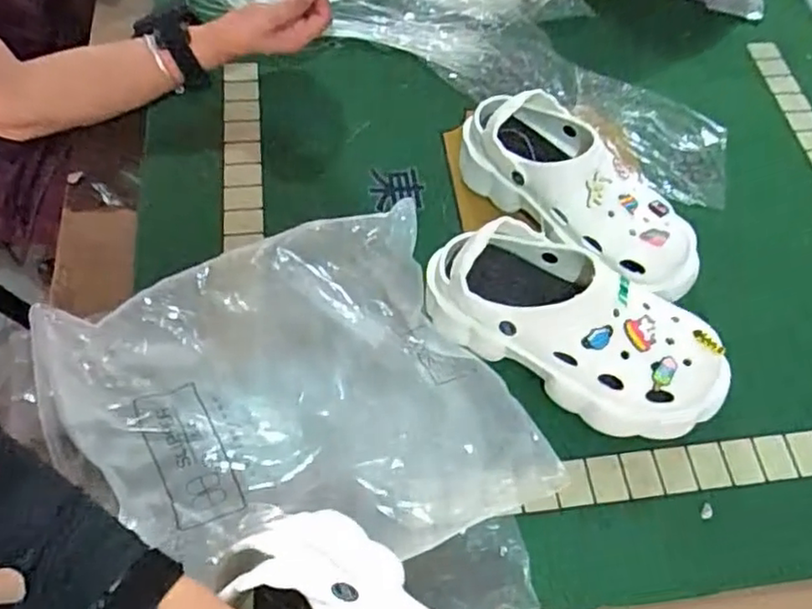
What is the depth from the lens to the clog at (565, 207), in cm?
65.2
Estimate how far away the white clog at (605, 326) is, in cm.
58.0
